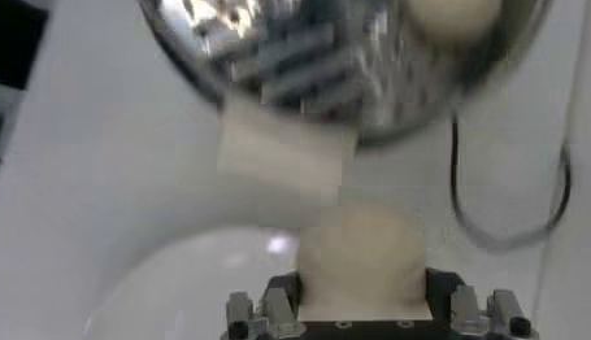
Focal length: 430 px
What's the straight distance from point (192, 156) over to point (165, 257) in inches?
4.2
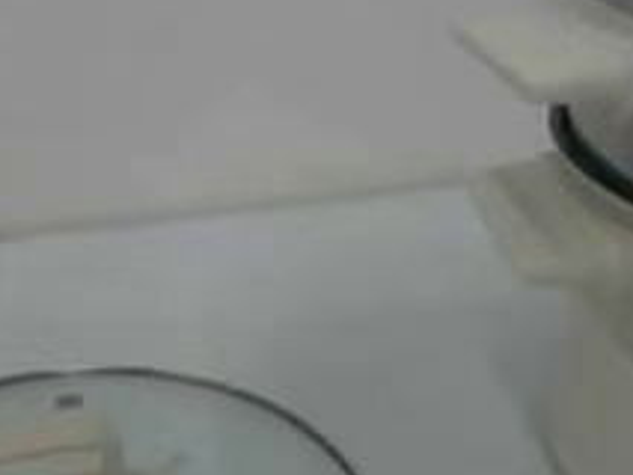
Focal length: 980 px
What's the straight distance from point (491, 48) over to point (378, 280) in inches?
10.9
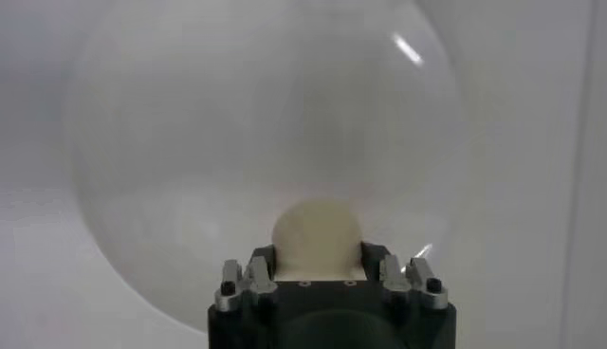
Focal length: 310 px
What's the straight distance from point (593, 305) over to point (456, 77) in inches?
10.9
